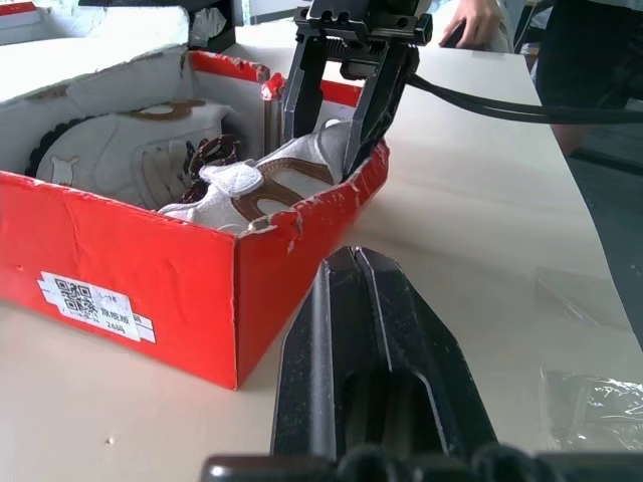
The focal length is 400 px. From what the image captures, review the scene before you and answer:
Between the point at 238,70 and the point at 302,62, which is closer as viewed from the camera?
the point at 302,62

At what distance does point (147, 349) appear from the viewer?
178 mm

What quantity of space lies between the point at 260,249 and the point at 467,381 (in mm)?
89

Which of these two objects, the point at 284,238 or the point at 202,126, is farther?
the point at 202,126

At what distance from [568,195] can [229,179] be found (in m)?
0.294

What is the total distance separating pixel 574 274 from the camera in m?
0.253

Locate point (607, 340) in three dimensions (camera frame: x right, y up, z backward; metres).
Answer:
(0.155, -0.053, -0.211)

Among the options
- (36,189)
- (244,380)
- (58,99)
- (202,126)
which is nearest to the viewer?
(36,189)

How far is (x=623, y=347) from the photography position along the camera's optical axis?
0.681 ft

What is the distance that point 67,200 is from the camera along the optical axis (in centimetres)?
13.9

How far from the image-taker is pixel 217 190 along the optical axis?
0.556ft

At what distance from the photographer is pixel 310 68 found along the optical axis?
8.68 inches

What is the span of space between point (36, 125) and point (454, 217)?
0.882ft

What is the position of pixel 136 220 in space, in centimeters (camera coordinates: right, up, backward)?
(-6.3, 0.8, -13.3)

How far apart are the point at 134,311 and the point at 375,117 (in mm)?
145

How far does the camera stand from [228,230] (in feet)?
0.495

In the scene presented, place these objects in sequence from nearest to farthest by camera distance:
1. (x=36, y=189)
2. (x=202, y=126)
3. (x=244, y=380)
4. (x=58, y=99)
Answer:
(x=36, y=189)
(x=244, y=380)
(x=58, y=99)
(x=202, y=126)

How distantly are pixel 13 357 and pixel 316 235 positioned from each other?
151mm

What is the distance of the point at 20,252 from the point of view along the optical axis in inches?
6.63

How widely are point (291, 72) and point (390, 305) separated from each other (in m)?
0.188

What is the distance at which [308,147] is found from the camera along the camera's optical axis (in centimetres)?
21.0

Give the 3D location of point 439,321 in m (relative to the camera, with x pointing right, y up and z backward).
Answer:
(0.020, -0.013, -0.067)

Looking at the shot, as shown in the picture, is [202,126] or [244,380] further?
[202,126]
